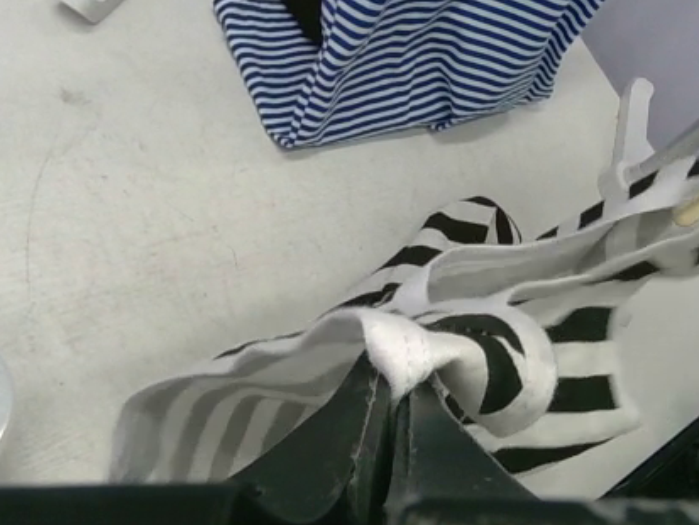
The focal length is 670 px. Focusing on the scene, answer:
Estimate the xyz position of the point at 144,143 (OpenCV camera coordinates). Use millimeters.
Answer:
(-148, -86, 505)

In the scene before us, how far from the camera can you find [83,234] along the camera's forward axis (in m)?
0.46

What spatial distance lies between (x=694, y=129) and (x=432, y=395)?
622 mm

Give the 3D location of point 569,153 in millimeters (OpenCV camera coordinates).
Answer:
(240, -119, 710)

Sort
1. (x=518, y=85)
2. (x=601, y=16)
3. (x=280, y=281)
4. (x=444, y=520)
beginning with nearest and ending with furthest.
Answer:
1. (x=444, y=520)
2. (x=280, y=281)
3. (x=518, y=85)
4. (x=601, y=16)

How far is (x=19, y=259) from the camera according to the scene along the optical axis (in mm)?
431

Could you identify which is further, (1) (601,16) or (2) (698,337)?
(1) (601,16)

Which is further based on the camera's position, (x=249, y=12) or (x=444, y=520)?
(x=249, y=12)

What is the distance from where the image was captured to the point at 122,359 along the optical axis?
1.403ft

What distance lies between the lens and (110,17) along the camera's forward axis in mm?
543

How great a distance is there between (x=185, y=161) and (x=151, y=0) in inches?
6.09

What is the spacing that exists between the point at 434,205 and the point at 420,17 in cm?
15.9

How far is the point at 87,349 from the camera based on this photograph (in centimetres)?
42.3

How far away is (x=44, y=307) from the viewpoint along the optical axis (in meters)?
0.42

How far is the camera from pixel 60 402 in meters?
0.40

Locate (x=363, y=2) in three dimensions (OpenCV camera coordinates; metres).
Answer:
(0.010, -0.174, 0.454)

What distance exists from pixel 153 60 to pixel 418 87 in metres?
0.22

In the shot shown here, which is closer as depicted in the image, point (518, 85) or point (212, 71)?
point (212, 71)

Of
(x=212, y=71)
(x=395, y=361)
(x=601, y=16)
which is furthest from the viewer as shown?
(x=601, y=16)

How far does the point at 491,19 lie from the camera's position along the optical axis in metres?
0.55

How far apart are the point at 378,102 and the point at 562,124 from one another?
0.884ft

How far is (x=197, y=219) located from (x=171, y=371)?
0.12m

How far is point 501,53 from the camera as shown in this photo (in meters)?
0.57
